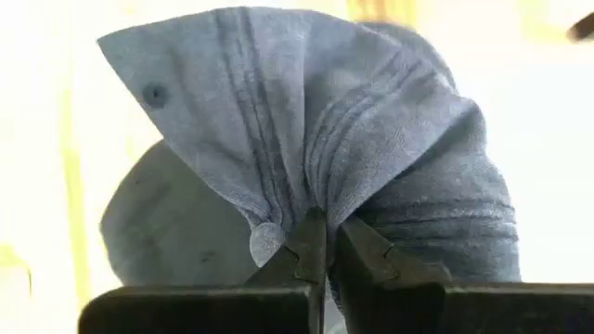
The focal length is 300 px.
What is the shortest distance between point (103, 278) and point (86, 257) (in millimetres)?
20

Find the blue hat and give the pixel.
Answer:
[306,139]

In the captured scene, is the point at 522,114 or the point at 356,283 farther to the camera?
the point at 522,114

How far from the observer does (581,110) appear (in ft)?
0.750

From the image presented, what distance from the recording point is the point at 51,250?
8.76 inches

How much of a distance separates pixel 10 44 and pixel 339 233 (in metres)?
0.302

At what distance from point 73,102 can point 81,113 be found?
11 millimetres

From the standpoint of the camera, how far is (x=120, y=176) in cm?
22.6

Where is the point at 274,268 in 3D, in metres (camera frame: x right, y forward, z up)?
(-0.006, 0.063, -0.021)

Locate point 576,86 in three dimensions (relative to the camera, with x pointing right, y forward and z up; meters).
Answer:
(0.211, 0.230, 0.062)

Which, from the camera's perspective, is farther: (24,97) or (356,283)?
(24,97)

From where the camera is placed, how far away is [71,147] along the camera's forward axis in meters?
0.227

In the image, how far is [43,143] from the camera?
0.227 metres

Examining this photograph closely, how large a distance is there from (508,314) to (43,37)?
1.064ft

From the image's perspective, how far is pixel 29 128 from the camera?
0.228 meters

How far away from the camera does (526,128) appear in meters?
0.228

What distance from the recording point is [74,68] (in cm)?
23.2
